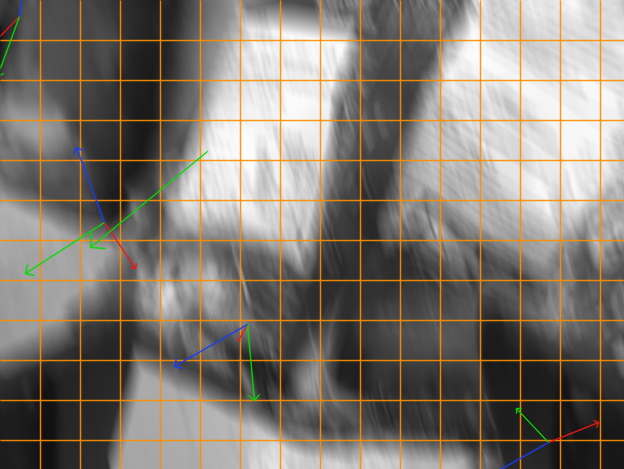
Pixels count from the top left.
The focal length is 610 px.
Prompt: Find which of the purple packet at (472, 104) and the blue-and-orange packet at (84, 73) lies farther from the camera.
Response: the blue-and-orange packet

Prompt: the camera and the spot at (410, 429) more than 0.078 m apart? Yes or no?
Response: yes

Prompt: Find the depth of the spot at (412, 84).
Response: 0.138 m

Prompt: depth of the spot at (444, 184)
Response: 0.143 m

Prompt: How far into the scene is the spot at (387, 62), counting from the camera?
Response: 0.139 m

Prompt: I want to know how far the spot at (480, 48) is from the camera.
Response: 0.137 m

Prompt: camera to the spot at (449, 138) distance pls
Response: 0.140 m

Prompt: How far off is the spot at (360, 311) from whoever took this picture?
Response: 0.148 m

